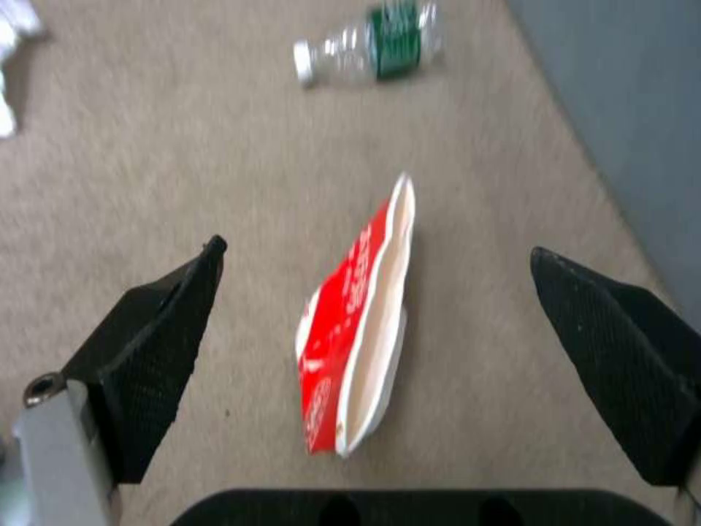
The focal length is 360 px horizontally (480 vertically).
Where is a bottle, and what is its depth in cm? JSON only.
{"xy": [398, 37], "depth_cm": 40.0}
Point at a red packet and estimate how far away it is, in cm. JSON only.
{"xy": [351, 326], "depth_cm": 22.2}
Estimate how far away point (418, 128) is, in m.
0.38
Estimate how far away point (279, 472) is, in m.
0.23
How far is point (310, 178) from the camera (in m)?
0.34
